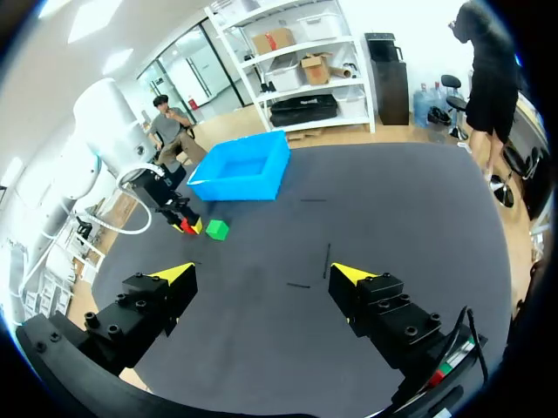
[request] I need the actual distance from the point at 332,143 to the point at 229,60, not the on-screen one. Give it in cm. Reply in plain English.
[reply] Best guess: 281.7 centimeters.
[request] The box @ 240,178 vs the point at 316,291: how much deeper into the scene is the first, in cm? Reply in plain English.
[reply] About 12.0 centimeters.
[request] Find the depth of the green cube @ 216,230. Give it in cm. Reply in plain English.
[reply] It's roughly 35.2 centimeters from the lens.
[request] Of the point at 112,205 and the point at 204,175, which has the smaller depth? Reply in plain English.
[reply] The point at 204,175.
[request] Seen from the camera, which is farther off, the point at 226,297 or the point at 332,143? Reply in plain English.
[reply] The point at 332,143, I'd say.
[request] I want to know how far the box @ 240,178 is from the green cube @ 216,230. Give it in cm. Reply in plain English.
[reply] Around 11.1 centimeters.
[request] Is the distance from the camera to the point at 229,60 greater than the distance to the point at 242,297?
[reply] Yes.
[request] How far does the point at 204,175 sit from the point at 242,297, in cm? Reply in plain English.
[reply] Looks like 33.7 centimeters.
